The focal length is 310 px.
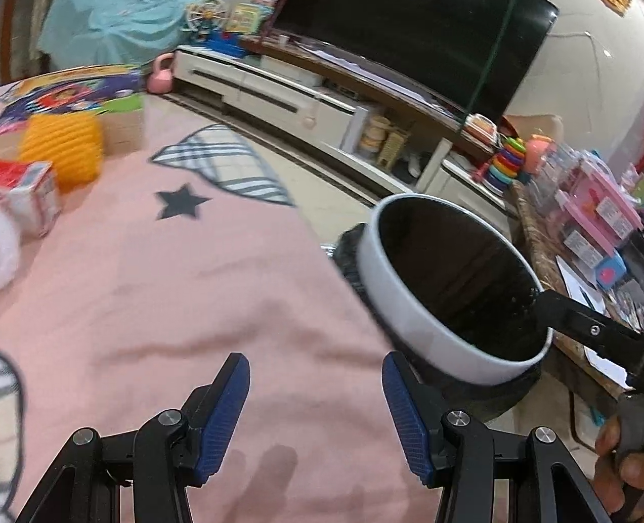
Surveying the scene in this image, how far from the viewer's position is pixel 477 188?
3.488 ft

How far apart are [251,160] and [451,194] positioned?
1031 mm

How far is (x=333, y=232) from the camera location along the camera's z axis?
1.08 m

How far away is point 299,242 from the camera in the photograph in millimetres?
236

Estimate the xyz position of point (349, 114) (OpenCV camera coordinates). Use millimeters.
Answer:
(118, -612, 1191)

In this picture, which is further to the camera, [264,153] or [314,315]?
[264,153]

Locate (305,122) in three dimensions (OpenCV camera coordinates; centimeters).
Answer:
(-7.0, -61.7, 128.8)

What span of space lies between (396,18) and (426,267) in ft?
4.12

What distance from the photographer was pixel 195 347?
0.506ft

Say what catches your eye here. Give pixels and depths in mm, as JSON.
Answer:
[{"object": "pink cloth", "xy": [166, 311], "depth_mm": 162}, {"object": "television", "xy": [419, 23], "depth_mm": 978}]

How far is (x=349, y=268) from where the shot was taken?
23.9 cm

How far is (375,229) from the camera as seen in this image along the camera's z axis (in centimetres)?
23.6

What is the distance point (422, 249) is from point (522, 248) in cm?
36.9

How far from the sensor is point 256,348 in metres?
0.17

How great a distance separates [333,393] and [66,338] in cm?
15.6

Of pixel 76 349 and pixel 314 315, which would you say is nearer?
pixel 76 349

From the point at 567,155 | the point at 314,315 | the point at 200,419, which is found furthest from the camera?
the point at 567,155

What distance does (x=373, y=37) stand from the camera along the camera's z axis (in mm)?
1112
